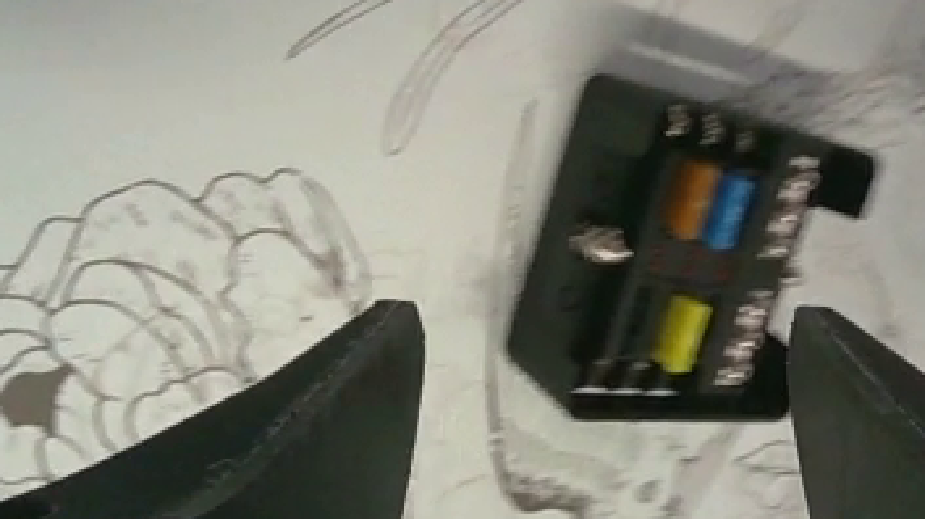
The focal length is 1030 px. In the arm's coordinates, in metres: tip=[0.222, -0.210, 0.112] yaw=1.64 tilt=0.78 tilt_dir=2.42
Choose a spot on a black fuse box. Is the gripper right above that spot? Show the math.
Black fuse box: pixel (685, 197)
Going straight down, the gripper lands at: (314, 141)
Gap right in the picture ≈ 0.084 m
Gap up in the picture ≈ -0.022 m
Picture right, in the arm's axes = (cos(yaw), sin(yaw)) = (cos(1.64), sin(1.64)) = (-0.069, 0.998)
Picture up, in the arm's axes = (-sin(yaw), cos(yaw)) = (-0.998, -0.069)
Move = gap right × picture right + gap up × picture up = 0.084 × (-0.069, 0.998) + (-0.022) × (-0.998, -0.069) = (0.016, 0.085) m
New position = tip + move = (0.222, -0.210) + (0.016, 0.085) = (0.238, -0.125) m
Distance to move = √(0.016² + 0.085²) = 0.086 m
Lined up (within 0.02 m)? 0.086 ≥ 0.02, so no
